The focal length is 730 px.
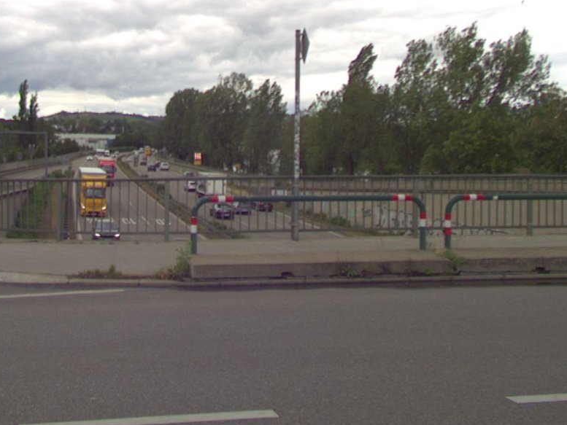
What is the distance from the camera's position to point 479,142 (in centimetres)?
6953

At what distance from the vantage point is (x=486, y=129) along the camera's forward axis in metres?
69.9

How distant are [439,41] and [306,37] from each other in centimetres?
7486

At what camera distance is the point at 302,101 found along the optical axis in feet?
38.1

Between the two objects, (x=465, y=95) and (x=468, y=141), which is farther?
(x=465, y=95)

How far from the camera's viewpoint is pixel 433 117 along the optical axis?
262ft

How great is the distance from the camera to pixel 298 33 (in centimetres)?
1155

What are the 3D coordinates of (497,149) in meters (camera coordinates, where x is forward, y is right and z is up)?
(69.26, 18.28, 5.62)

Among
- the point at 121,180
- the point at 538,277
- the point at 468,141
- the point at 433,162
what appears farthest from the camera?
the point at 433,162

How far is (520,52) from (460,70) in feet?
19.5

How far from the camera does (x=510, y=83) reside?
84.9 metres

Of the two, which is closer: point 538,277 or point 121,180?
point 538,277

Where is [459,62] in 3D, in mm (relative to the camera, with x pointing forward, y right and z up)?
(78690, 17540, 15143)

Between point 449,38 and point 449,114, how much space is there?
10.8 meters

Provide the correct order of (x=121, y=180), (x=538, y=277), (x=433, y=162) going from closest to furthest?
1. (x=538, y=277)
2. (x=121, y=180)
3. (x=433, y=162)

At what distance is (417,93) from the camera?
81488mm

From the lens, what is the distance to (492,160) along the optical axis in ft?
240

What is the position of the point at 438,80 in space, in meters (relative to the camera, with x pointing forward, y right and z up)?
(78.53, 15.52, 13.34)

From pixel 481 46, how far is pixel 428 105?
7.98 m

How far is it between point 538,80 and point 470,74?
9692mm

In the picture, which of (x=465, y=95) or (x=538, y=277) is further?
(x=465, y=95)

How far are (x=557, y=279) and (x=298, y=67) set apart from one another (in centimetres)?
454

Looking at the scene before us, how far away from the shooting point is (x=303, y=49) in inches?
457
